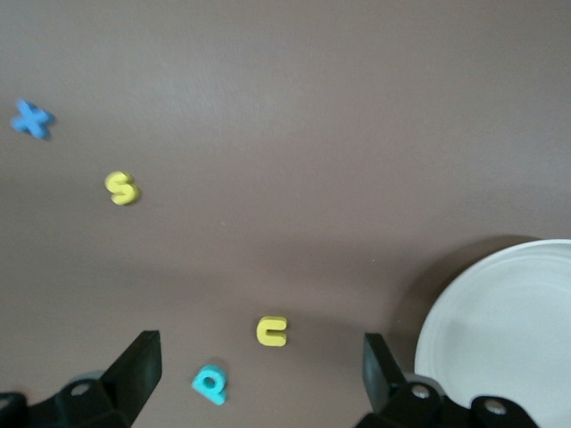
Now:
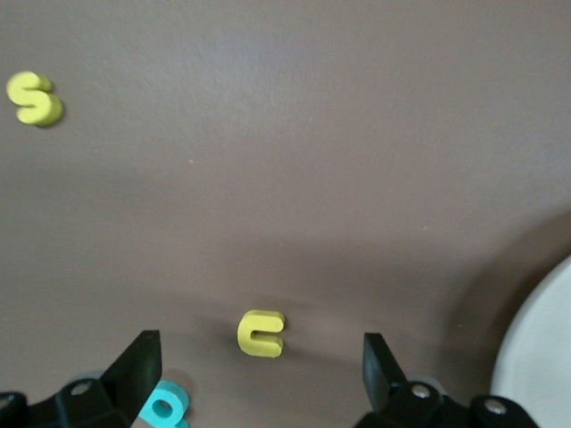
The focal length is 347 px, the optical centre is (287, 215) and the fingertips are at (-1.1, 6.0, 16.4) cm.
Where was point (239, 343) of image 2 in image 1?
[258, 337]
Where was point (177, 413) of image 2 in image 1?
[219, 385]
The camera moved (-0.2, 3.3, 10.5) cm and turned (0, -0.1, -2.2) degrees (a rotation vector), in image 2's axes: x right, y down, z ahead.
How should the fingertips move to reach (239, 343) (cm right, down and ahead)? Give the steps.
In image 1: (258, 337)
Lens distortion: small
Without the rotation = (258, 337) rotated by (0, 0.1, 2.2) degrees = (254, 336)
Parallax in x = 254 − 239 = 15 px
Pixels from centre = 254 − 287 = -33 px
Depth = (focal length × move right − pixels from centre × move ahead) ÷ parallax = (347 × (-0.2) − (-33) × 10.5) ÷ 15 = (-69.4 − (-346.5)) ÷ 15 = 277.1 ÷ 15 = 18.5 cm
Right of the camera = (x − centre x) × depth ÷ focal length = (239 − 287) × 18.5 ÷ 347 = -2.6 cm
Down from the camera = (y − centre y) × depth ÷ focal length = (343 − 215) × 18.5 ÷ 347 = 6.8 cm
From the fingertips = (right, down, depth) − fingertips = (-2.6, 6.8, 18.5) − (-1.1, 6.0, 16.4) = (-1.5, 0.8, 2.1) cm
Would the fingertips close on that exact spot? no
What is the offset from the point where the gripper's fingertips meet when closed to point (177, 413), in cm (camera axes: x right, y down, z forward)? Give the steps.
In image 1: (219, 385)
Lens distortion: small
Without the rotation = (219, 385) rotated by (0, 0.1, 2.2) degrees = (213, 382)
Parallax in x = 213 − 177 = 36 px
Pixels from centre = 213 − 287 = -74 px
Depth = (focal length × move right − pixels from centre × move ahead) ÷ parallax = (347 × (-0.2) − (-74) × 10.5) ÷ 36 = (-69.4 − (-777)) ÷ 36 = 707.6 ÷ 36 = 19.7 cm
Right of the camera ≈ -6.3 cm
Down from the camera ≈ 11.4 cm
From the fingertips = (right, down, depth) − fingertips = (-6.3, 11.4, 19.7) − (-1.1, 6.0, 16.4) = (-5.2, 5.4, 3.3) cm
Would the fingertips close on that exact spot? no
